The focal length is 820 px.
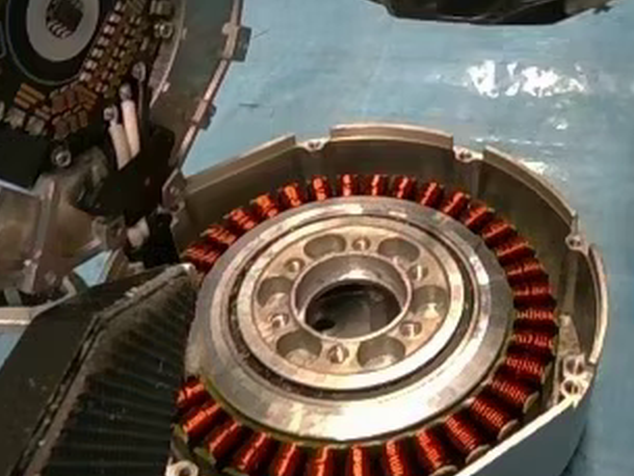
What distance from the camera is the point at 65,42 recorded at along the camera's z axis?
5.41 inches

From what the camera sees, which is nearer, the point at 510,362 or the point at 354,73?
the point at 510,362

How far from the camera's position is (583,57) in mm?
257

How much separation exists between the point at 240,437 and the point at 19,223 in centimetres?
5.0

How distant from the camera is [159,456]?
0.094m

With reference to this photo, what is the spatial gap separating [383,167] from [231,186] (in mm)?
33

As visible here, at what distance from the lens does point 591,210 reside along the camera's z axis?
20.3cm

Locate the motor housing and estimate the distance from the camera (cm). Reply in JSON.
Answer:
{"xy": [383, 333], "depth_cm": 14.5}

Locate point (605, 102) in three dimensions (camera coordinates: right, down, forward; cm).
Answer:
(8.6, -4.0, 23.8)

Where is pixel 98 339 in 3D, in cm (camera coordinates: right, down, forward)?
(-2.0, 1.0, 8.0)

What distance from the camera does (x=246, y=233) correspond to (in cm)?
17.0

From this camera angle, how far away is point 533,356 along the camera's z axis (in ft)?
0.467

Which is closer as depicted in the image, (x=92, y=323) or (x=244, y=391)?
(x=92, y=323)

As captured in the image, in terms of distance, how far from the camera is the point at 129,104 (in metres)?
0.155

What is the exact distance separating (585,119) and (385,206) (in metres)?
0.094

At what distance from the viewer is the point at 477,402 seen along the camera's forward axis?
13.6 centimetres

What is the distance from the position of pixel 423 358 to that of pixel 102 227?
0.205 ft

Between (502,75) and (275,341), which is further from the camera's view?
(502,75)
